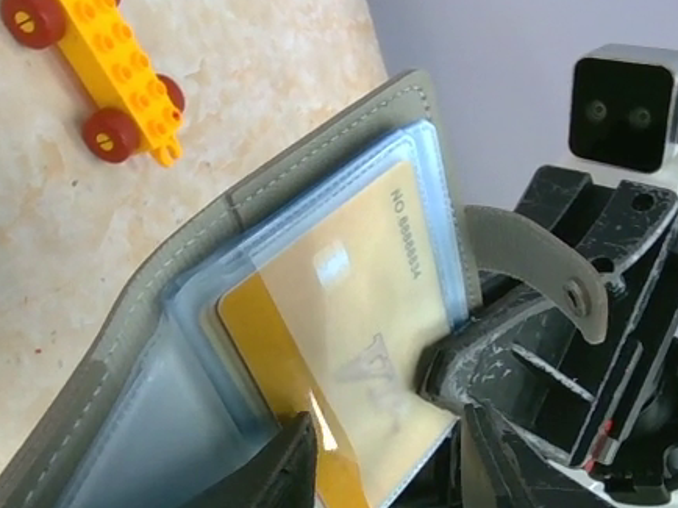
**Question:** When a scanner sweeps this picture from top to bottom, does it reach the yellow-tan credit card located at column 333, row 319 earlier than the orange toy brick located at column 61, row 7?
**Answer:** No

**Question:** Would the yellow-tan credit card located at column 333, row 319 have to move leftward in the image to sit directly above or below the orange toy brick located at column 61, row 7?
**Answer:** Yes

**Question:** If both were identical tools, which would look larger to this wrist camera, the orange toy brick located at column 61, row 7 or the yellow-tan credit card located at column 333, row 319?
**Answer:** The yellow-tan credit card

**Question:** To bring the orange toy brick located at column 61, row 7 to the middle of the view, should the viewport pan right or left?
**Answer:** Left

